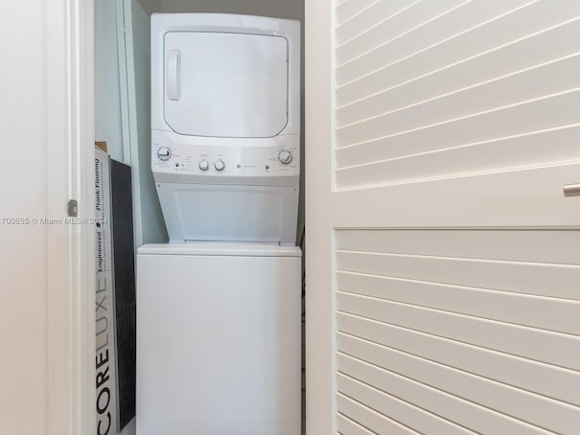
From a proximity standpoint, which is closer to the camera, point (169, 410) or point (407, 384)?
point (407, 384)

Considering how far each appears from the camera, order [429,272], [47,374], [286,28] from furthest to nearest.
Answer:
[286,28] > [47,374] > [429,272]

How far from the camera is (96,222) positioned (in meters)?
1.25

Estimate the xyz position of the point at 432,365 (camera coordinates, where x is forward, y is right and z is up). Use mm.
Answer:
(683, 291, -302)

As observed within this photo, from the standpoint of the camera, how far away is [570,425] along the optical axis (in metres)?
0.51

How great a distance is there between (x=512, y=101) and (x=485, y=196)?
17cm

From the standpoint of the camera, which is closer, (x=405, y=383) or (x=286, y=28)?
(x=405, y=383)

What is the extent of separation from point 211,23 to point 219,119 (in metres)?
0.40

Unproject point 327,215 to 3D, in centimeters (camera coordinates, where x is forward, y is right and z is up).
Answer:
(92, 10, 1)

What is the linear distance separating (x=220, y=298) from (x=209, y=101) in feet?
2.70

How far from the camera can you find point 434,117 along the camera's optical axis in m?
0.70

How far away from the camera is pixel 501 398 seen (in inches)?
23.1

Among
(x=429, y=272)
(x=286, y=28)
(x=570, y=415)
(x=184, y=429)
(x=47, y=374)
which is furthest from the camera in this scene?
(x=286, y=28)

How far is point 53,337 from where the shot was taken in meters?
1.01

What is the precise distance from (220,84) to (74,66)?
0.56 meters

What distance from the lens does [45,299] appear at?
1026mm

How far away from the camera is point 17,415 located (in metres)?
1.03

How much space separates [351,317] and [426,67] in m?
0.60

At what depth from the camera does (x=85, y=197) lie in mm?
1079

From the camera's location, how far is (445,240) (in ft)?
2.21

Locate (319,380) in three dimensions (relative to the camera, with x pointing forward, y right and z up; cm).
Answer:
(93, 8, -45)

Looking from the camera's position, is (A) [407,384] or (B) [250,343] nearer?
(A) [407,384]

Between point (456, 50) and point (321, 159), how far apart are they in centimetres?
40
